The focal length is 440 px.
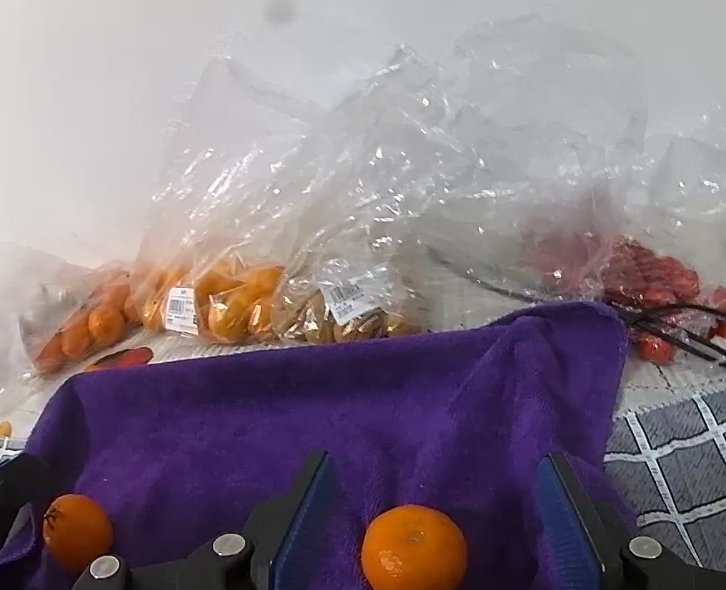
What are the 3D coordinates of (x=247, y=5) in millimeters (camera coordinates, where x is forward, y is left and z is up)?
(319, 112, 256)

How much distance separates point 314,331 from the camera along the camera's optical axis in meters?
0.30

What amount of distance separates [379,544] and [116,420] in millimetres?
225

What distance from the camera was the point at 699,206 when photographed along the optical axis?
0.840ft

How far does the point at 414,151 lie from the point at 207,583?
240 millimetres

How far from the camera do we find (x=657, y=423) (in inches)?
7.10

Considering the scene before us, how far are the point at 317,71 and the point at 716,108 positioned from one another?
346 mm

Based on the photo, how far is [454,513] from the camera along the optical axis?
16.6 centimetres

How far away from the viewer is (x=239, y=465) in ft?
0.74

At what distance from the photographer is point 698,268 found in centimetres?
24.9

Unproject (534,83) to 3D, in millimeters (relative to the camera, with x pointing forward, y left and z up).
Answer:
(174, -73, 99)

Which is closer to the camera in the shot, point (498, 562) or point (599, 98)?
point (498, 562)

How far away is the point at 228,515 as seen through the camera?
0.644 feet

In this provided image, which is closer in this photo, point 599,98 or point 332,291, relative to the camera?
point 599,98

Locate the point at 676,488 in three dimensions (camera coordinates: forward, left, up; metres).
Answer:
(0.149, -0.141, -0.087)

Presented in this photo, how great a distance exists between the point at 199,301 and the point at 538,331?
25.6 cm

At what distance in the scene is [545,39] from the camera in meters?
0.14

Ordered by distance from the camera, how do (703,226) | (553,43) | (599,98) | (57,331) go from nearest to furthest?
(553,43), (599,98), (703,226), (57,331)

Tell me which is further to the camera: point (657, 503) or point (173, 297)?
point (173, 297)

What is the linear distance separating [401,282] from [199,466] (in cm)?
16.8

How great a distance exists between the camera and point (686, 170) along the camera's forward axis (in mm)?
273

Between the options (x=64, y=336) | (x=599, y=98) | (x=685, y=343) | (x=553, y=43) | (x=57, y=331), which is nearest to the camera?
(x=553, y=43)

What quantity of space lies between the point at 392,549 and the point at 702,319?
23.6 cm
